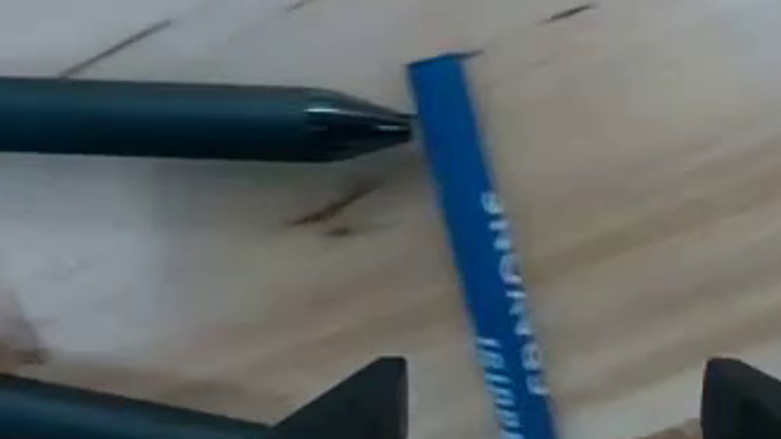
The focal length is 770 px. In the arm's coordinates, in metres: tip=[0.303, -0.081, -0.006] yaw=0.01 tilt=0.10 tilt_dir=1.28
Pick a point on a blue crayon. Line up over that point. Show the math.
Blue crayon: at (499, 331)
Going straight down, the gripper lands at: (563, 374)
Offset right in the picture ~ -0.010 m
Offset up in the picture ~ 0.009 m
Picture right, in the arm's axes = (cos(yaw), sin(yaw)) = (cos(0.01), sin(0.01)) = (1.000, 0.010)
Picture up, in the arm's axes = (-sin(yaw), cos(yaw)) = (-0.010, 1.000)
Move = offset right * picture right + offset up * picture up = -0.010 * (1.000, 0.010) + 0.009 * (-0.010, 1.000) = (-0.010, 0.009) m
New position = tip + move = (0.303, -0.081) + (-0.010, 0.009) = (0.293, -0.072) m
Distance to move = sqrt((-0.010)**2 + 0.009**2) = 0.013 m
Lined up before the move (within 0.02 m)? 0.013 < 0.02, so yes
